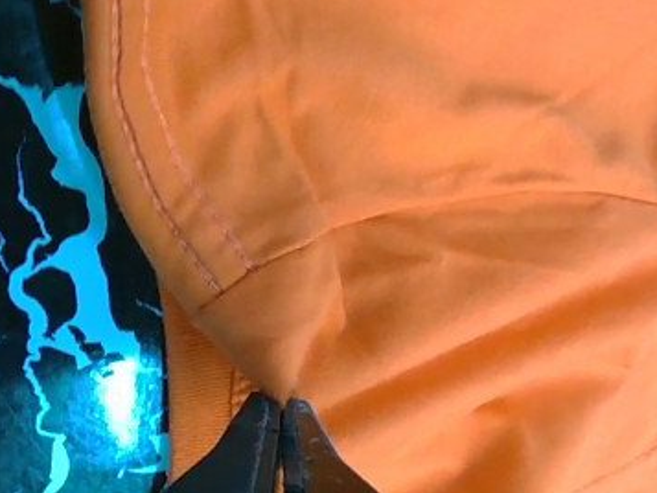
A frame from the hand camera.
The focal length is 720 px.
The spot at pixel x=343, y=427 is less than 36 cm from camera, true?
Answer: Yes.
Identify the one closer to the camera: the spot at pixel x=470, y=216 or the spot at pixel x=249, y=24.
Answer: The spot at pixel x=249, y=24.
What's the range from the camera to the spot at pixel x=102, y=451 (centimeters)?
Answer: 15.9 cm.
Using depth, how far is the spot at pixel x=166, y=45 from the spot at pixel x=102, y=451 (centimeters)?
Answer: 9.0 cm.
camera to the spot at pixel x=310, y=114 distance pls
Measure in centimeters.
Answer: 15.1 cm.
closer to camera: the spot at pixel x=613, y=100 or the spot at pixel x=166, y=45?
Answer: The spot at pixel x=166, y=45.
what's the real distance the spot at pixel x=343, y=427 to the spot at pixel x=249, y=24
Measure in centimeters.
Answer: 9.5 cm.
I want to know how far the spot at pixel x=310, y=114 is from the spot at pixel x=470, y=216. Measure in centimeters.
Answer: 5.0 cm.
